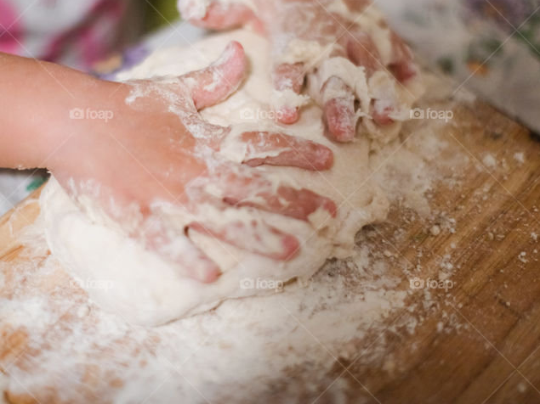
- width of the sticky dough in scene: 6.1 inches.
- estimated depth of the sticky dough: 9.7 inches.
